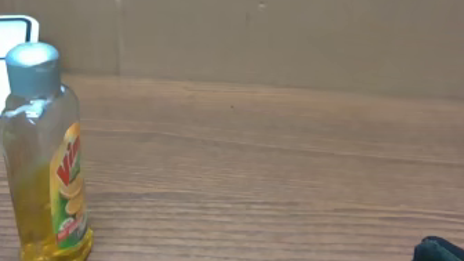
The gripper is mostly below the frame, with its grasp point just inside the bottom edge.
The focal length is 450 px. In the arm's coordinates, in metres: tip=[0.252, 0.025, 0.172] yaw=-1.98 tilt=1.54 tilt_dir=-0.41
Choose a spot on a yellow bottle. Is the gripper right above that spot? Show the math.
Yellow bottle: pixel (40, 115)
Going straight down, the gripper lands: below the picture
Offset right in the picture ≈ -0.094 m
Offset up in the picture ≈ 0.166 m
Picture right, in the arm's axes = (cos(yaw), sin(yaw)) = (cos(-1.98), sin(-1.98)) = (-0.398, -0.917)
Picture up, in the arm's axes = (-sin(yaw), cos(yaw)) = (0.917, -0.398)
Move = offset right * picture right + offset up * picture up = -0.094 * (-0.398, -0.917) + 0.166 * (0.917, -0.398) = (0.190, 0.020) m
New position = tip + move = (0.252, 0.025) + (0.190, 0.020) = (0.442, 0.045) m
Distance to move = sqrt(0.190^2 + 0.020^2) = 0.191 m
Lined up (within 0.02 m)? 0.191 >= 0.02, so no
